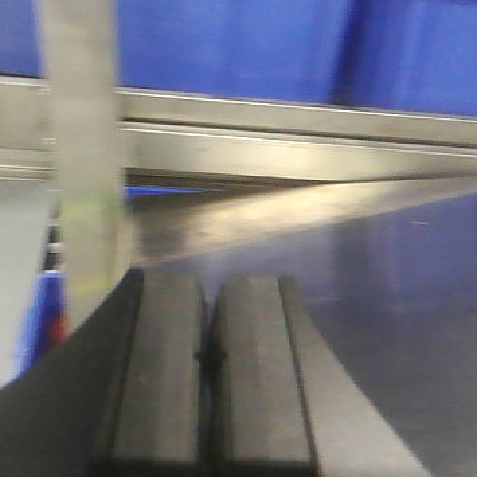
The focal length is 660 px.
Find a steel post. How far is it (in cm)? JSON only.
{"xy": [78, 67], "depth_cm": 55.2}
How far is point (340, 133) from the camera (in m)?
0.701
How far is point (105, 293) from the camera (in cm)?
56.9
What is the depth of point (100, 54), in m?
0.551
